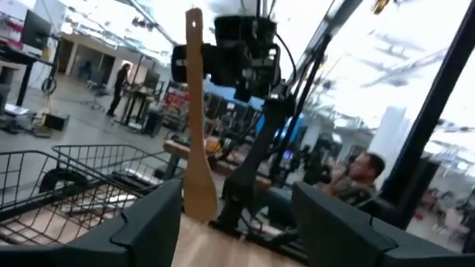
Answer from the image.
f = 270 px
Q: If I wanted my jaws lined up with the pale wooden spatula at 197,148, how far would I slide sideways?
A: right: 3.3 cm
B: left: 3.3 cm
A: B: left: 3.3 cm
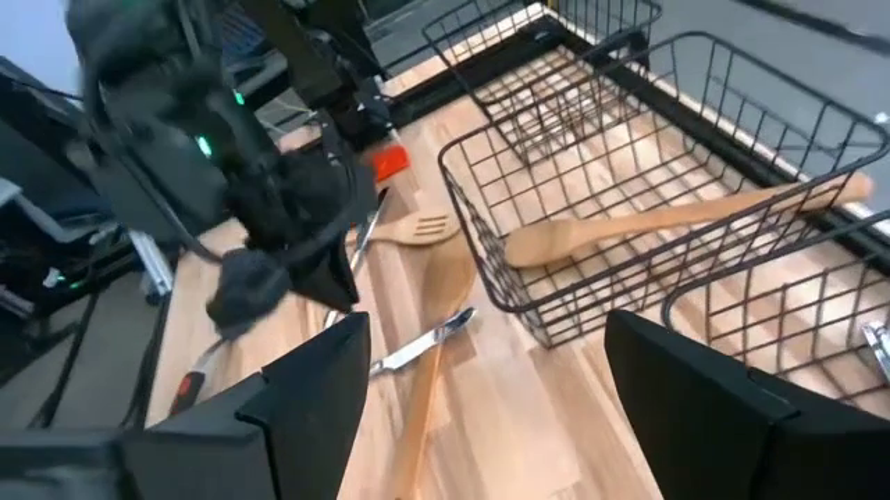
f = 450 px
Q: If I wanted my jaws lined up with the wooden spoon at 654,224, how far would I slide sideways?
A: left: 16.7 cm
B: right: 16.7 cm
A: B: right: 16.7 cm
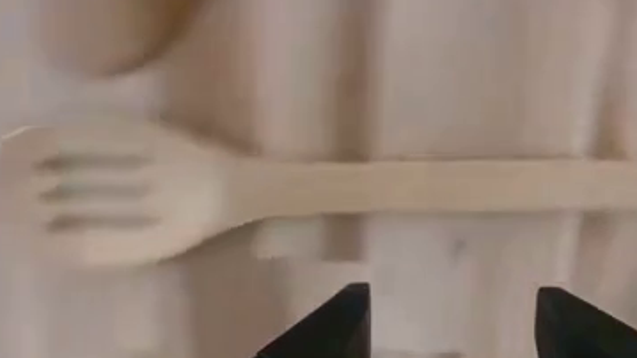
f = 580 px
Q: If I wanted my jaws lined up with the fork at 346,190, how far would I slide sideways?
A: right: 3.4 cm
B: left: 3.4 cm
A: B: left: 3.4 cm
